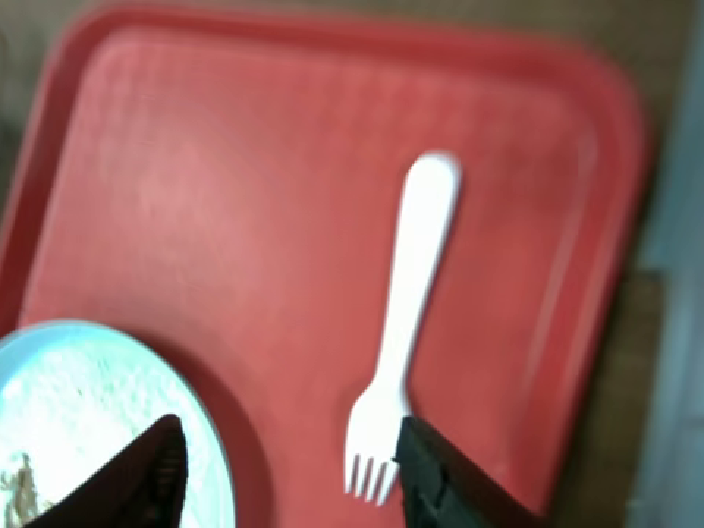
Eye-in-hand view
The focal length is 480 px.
Looking at the fingertips, which is closer: the white fork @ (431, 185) or the red serving tray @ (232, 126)?
a. the red serving tray
b. the white fork
b
